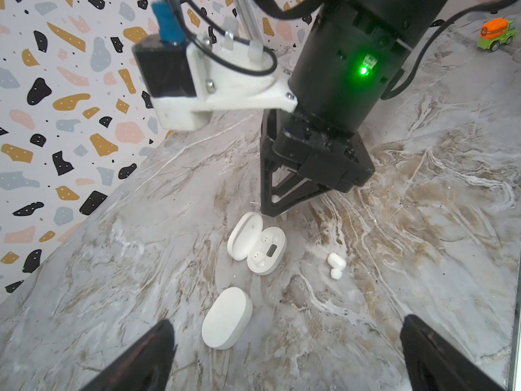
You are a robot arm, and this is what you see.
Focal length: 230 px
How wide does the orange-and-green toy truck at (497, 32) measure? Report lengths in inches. Roughly 2.0 in.
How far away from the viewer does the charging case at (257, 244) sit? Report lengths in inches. The camera is 11.6 in from the charging case at (257, 244).
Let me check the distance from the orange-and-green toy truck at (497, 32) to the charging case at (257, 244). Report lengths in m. About 0.473 m, straight-line.
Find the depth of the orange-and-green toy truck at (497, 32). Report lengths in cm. I'd estimate 35.6 cm.
